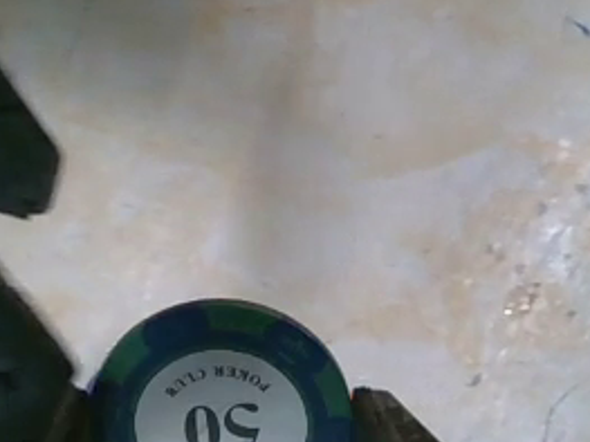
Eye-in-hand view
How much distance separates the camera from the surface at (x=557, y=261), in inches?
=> 9.0 in
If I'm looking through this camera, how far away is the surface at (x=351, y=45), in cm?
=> 22.1 cm
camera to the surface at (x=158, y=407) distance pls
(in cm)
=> 14.3 cm
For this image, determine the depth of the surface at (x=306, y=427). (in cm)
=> 14.4 cm
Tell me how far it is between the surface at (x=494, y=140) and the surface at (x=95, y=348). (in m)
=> 0.108 m
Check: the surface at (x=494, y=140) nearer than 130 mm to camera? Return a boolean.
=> false
